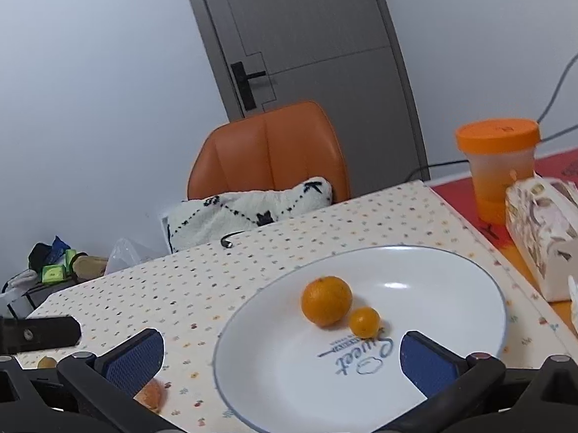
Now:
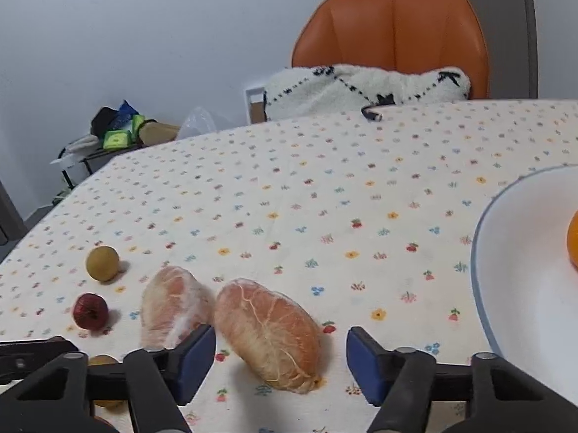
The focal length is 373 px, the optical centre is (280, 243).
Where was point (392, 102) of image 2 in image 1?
[269, 218]
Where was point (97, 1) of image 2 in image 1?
[24, 140]
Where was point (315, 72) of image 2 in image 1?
[205, 203]
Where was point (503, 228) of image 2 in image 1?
[254, 314]
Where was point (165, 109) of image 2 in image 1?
[93, 242]
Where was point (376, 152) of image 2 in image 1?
[220, 274]
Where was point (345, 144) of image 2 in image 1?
[202, 271]
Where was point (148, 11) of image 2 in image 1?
[69, 150]
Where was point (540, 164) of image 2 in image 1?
[334, 256]
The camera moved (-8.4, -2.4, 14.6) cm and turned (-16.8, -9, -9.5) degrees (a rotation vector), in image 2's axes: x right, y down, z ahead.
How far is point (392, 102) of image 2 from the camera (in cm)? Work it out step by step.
In image 1: (269, 218)
Lens distortion: too large to triangulate
Depth by eye ≈ 69.6 cm
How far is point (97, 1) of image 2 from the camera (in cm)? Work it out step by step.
In image 1: (24, 140)
Lens distortion: too large to triangulate
Depth by eye ≈ 139.4 cm
